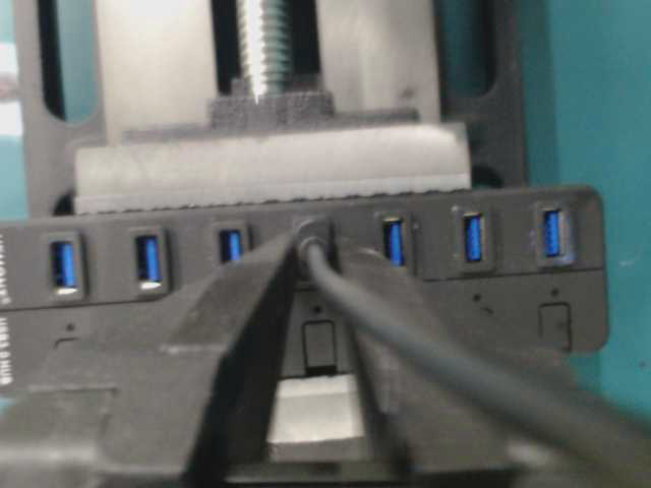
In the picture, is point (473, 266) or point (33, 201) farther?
point (33, 201)

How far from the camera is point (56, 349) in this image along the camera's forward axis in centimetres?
16.7

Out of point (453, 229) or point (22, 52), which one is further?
point (22, 52)

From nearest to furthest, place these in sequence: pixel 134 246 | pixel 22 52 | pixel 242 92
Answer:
pixel 134 246 < pixel 242 92 < pixel 22 52

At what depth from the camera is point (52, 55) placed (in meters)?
0.22

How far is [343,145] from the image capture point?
16.9 cm

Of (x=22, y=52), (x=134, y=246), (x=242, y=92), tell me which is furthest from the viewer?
(x=22, y=52)

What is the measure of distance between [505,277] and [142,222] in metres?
0.09

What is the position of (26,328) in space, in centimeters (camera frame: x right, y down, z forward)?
(-7.4, 1.9, 16.6)

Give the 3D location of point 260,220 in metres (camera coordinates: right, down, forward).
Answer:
(-0.016, -0.008, 0.168)

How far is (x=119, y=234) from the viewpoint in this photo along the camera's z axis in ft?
0.55

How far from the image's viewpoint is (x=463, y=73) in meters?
0.23

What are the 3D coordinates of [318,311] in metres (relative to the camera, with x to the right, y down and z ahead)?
(-0.001, 0.015, 0.172)

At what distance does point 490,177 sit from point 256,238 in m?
0.09

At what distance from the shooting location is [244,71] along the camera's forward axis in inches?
7.10

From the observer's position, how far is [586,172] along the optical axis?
0.23 metres

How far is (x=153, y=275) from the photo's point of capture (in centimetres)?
16.8

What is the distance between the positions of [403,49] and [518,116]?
4.8cm

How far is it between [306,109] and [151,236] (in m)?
0.05

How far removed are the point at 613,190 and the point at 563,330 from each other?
79mm

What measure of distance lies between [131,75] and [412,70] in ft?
0.27

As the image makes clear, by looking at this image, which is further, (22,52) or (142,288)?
(22,52)

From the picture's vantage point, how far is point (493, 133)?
21.4cm
